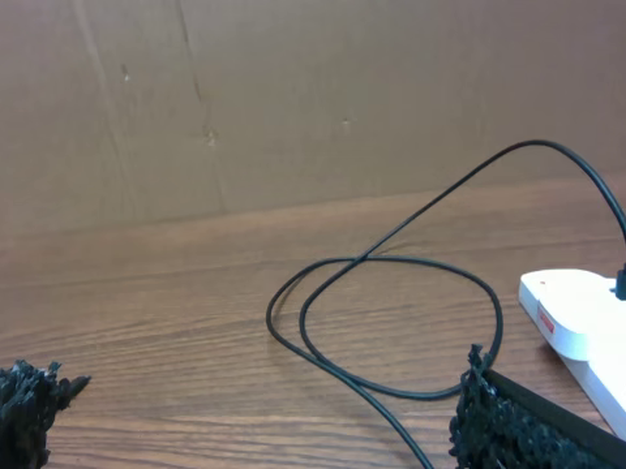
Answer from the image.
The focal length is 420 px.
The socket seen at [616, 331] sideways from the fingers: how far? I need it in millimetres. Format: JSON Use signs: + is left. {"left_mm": -217}
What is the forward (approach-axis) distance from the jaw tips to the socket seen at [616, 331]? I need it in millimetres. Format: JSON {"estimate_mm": 138}
